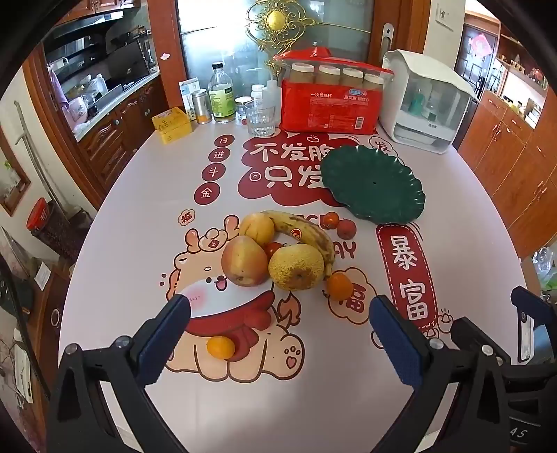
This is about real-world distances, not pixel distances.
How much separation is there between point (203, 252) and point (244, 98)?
19.70 inches

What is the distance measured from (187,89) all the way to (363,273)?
0.717m

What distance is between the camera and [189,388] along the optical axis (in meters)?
0.222

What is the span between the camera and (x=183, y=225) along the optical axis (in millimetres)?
370

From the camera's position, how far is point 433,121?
43.3 cm

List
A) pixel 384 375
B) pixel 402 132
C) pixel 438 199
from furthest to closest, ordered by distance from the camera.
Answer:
pixel 402 132 → pixel 438 199 → pixel 384 375

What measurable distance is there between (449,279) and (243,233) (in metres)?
0.385

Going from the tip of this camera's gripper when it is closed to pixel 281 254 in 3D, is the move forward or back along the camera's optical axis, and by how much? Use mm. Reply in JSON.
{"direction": "forward", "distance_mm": 138}

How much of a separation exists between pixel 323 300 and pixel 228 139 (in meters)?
0.465

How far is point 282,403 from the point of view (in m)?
0.216

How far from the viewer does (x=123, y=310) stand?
27.6cm

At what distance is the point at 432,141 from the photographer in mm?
505

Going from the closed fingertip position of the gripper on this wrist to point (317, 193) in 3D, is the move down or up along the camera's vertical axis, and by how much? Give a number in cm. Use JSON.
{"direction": "up", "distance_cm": 11.8}

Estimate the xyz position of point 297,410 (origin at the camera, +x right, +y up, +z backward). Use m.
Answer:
(0.026, -0.226, -0.210)

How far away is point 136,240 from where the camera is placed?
0.351 meters

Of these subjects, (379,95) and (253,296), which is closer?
(253,296)

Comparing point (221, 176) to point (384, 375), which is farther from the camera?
point (221, 176)

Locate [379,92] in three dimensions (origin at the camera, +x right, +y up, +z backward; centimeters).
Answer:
(27.4, 38.6, -43.1)

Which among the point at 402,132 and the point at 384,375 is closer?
the point at 384,375

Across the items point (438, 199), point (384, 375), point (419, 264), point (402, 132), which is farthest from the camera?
point (402, 132)

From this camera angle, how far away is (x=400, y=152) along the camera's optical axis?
512 millimetres

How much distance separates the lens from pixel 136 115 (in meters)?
1.261

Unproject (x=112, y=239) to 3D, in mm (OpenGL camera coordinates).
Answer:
(-346, -6, -354)

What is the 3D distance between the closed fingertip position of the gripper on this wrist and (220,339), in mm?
165

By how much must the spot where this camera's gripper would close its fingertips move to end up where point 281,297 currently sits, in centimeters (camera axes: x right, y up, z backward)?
(0.7, -5.2, -16.9)

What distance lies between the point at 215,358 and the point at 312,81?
588 mm

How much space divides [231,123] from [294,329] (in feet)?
1.920
